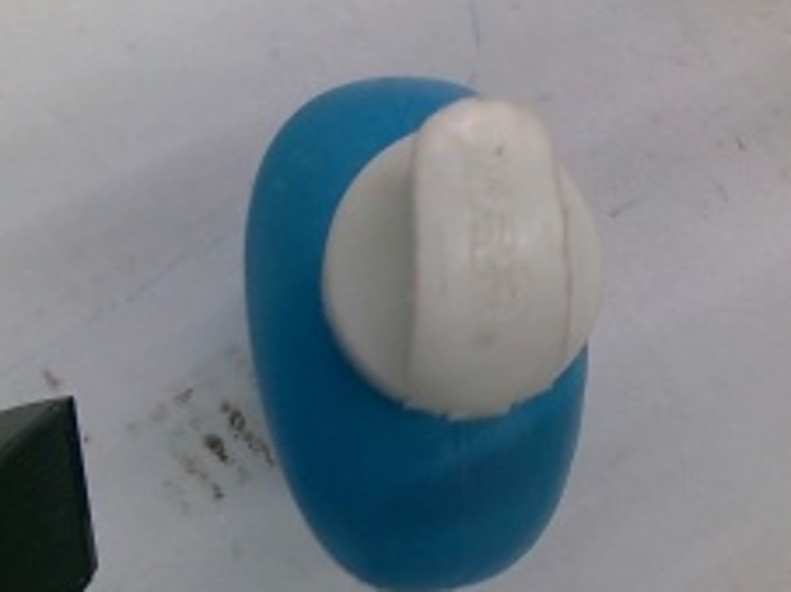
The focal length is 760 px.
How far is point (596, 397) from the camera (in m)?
0.29
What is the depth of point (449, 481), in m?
0.11
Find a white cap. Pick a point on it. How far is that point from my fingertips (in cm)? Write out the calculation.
Where the fingertips would meet: pixel (449, 423), depth ≈ 11.2 cm
White cap: pixel (460, 250), depth ≈ 7.9 cm
Forward = object depth - fingertip depth = 7.9 - 11.2 = -3.3 cm
Right of the fingertips ≈ -0.2 cm
Down from the fingertips ≈ -1.8 cm
Straight-line distance = sqrt(forward^2 + right^2 + down^2) = sqrt((-3.3)^2 + (-0.2)^2 + (-1.8)^2) = 3.8 cm
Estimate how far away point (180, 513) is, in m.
0.27
